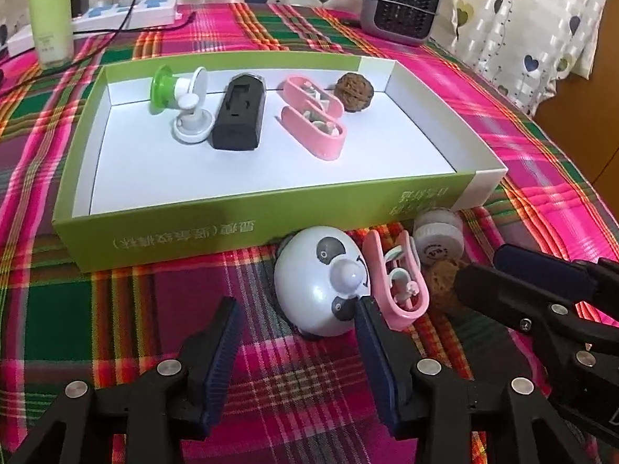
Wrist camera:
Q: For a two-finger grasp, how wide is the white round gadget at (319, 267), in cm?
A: 3.6 cm
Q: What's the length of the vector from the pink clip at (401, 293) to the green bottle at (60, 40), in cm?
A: 37.3 cm
